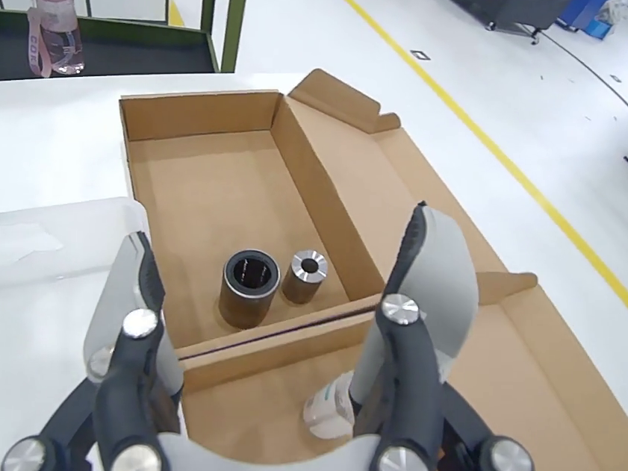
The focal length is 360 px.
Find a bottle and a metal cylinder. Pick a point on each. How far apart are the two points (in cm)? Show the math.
Bottle: at (54, 25), depth ~ 72.1 cm
Metal cylinder: at (249, 276), depth ~ 34.4 cm
Offset in the image plane ~ 64.9 cm
Depth offset = 72.1 - 34.4 = 37.7 cm
Distance = sqrt(offset in the image plane**2 + depth offset**2) = sqrt(64.9**2 + 37.7**2) = 75.1 cm
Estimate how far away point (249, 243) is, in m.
0.422
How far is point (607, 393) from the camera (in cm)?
38.8
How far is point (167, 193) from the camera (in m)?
0.439
